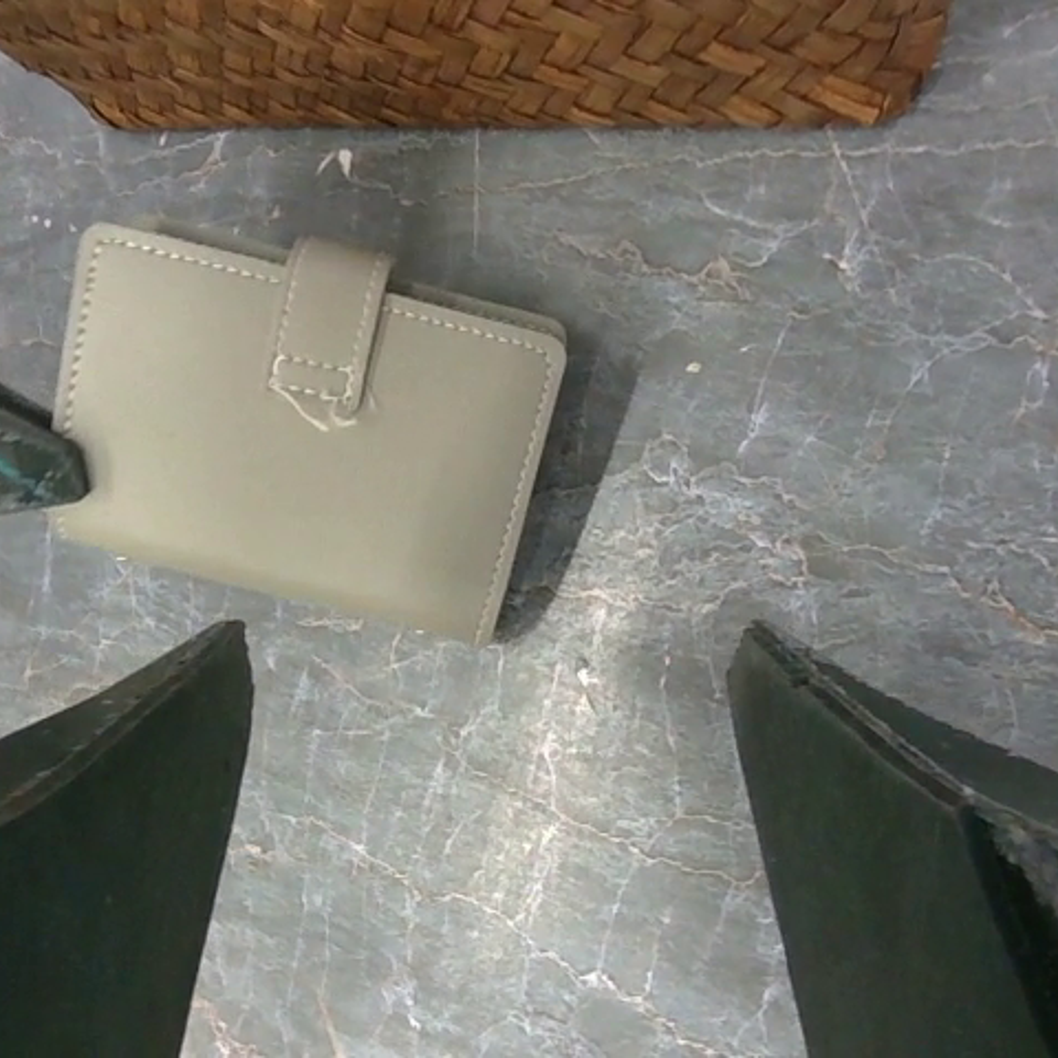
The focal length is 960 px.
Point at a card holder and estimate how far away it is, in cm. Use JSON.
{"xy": [307, 408], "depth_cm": 20.3}
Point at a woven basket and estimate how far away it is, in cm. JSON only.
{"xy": [177, 65], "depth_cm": 25.1}
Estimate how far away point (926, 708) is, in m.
0.189
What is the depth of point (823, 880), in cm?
10.7
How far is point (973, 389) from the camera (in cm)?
19.1
